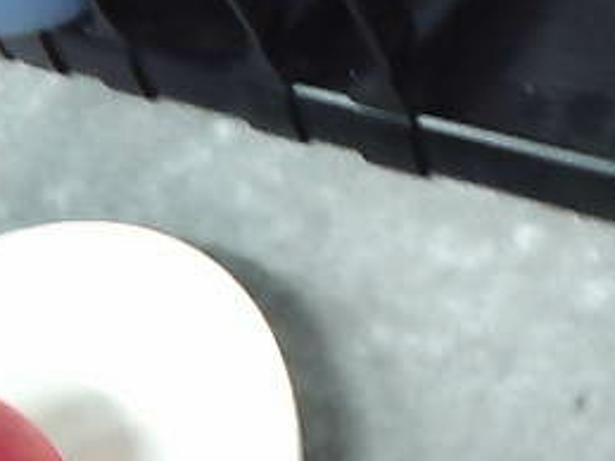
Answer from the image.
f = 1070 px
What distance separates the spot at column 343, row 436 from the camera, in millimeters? Roughly 288 mm.
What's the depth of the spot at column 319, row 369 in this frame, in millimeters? Depth: 304 mm.
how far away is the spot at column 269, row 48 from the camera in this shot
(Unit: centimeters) That's 33.0 cm.
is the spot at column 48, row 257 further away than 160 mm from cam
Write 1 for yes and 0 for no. 1
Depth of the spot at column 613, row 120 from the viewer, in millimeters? The depth is 300 mm.
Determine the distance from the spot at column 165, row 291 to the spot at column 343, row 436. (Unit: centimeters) I get 7.3 cm.
